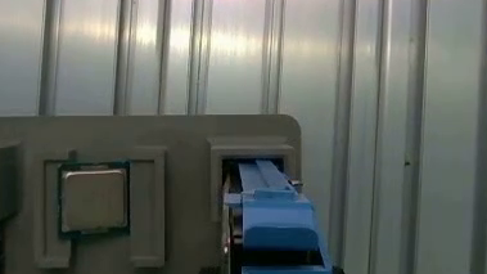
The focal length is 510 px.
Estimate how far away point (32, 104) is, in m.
0.27
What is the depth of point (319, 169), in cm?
27.8
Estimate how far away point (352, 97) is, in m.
0.28
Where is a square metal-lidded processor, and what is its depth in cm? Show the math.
Pixel: (91, 189)
Edge pixels: (93, 166), (93, 232)
Apparent size = 232 - 166 = 66 px
True size ≈ 3.3 cm
Distance = focal length · true size / apparent size = 510 · 3.3 / 66 = 25.5 cm
